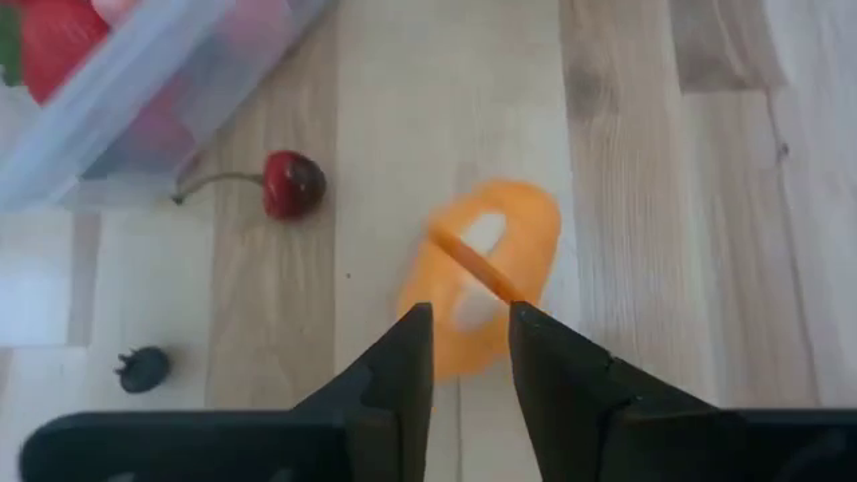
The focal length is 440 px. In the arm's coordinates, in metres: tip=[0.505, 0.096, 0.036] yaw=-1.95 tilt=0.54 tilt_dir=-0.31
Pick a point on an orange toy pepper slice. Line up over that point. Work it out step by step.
Orange toy pepper slice: pixel (489, 261)
Going straight down, the gripper lands at: (471, 318)
Offset right in the picture ≈ 0.004 m
Offset up in the picture ≈ 0.016 m
Picture right, in the arm's axes = (cos(yaw), sin(yaw)) = (cos(-1.95), sin(-1.95)) = (-0.370, -0.929)
Picture up, in the arm's axes = (-sin(yaw), cos(yaw)) = (0.929, -0.370)
Move = offset right · picture right + offset up · picture up = 0.004 · (-0.370, -0.929) + 0.016 · (0.929, -0.370) = (0.013, -0.010) m
Target = tip + move = (0.505, 0.096) + (0.013, -0.010) = (0.518, 0.086) m
Length of the move = √(0.013² + (-0.010)²) = 0.016 m
Lined up before moving (within 0.02 m)? 0.016 < 0.02, so yes
